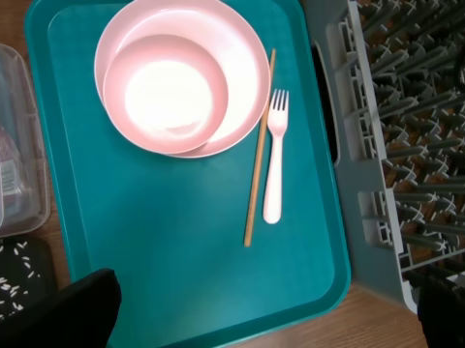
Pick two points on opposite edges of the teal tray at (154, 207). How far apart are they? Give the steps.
Real size ≈ 30.0 cm
Edges: (54, 186), (325, 136)
Size in the image = √((325 − 54)² + (186 − 136)²) = 276 px
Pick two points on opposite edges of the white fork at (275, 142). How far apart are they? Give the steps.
Real size ≈ 16.2 cm
Edges: (270, 223), (279, 90)
Size in the image = √((279 − 270)² + (223 − 90)²) = 133 px
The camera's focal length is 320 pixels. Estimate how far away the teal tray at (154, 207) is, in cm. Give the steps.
Depth = focal length × real size ÷ size in the image = 320 × 30.0 ÷ 276 = 34.8 cm
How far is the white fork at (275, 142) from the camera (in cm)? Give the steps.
Depth = focal length × real size ÷ size in the image = 320 × 16.2 ÷ 133 = 39.0 cm
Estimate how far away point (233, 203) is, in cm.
36.9
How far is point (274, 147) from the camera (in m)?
0.375
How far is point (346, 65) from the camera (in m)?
0.327
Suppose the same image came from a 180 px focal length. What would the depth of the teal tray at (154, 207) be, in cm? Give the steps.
Depth = focal length × real size ÷ size in the image = 180 × 30.0 ÷ 276 = 19.6 cm
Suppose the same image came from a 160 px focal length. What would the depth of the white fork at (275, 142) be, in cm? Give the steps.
Depth = focal length × real size ÷ size in the image = 160 × 16.2 ÷ 133 = 19.5 cm
